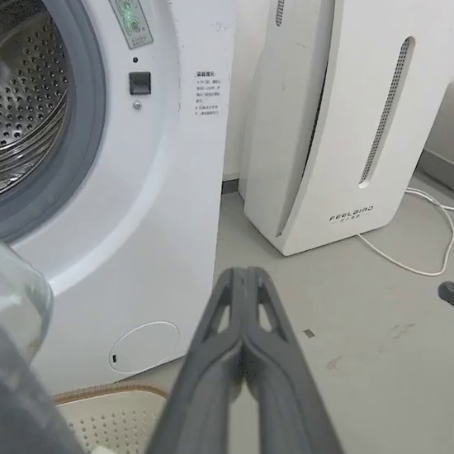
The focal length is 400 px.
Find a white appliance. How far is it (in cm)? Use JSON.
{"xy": [368, 25], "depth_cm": 65.5}
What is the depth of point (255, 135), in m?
0.964
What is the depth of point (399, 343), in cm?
80.4
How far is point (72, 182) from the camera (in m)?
0.431
